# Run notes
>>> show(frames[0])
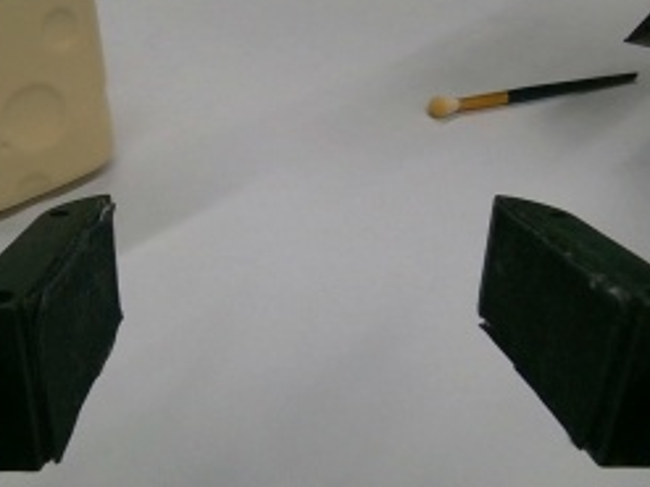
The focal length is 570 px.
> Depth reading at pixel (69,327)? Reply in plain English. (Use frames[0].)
That's 7.9 cm.
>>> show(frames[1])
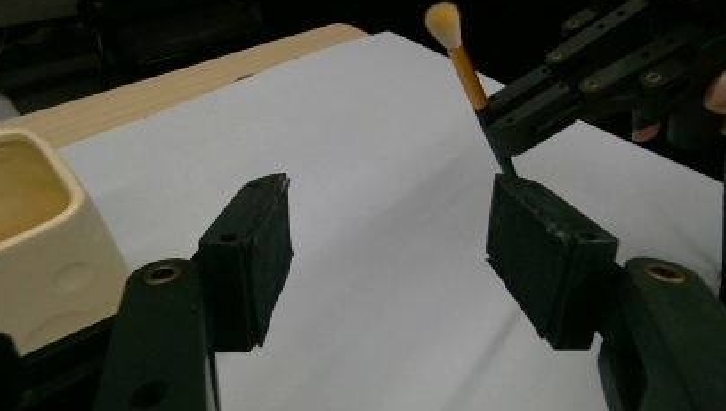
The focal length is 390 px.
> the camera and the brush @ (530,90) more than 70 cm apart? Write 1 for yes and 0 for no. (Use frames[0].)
0
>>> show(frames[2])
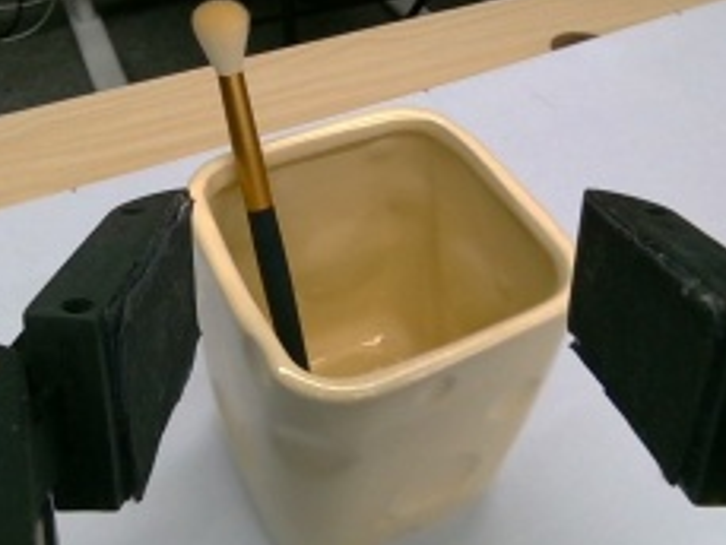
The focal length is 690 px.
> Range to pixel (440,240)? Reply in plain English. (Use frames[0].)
26.4 cm.
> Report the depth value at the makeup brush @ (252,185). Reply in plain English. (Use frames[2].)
The camera is 17.0 cm from the makeup brush @ (252,185).
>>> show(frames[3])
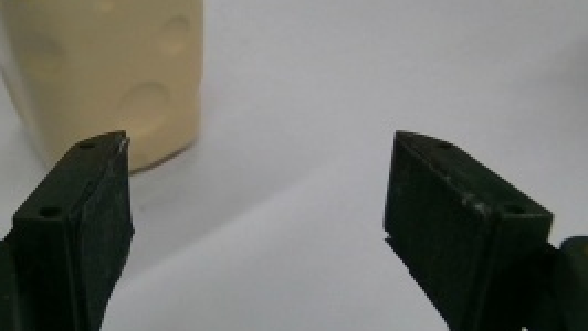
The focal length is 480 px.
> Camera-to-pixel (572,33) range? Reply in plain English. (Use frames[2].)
Close to 48.0 cm.
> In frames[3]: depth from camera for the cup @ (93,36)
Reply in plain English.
Roughly 16.5 cm.
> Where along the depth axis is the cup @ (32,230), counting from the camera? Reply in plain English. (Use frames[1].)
Maybe 15.4 cm.
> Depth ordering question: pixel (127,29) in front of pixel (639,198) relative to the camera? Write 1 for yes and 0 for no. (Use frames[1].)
0
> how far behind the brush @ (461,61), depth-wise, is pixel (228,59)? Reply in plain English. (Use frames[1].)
by 36.4 cm
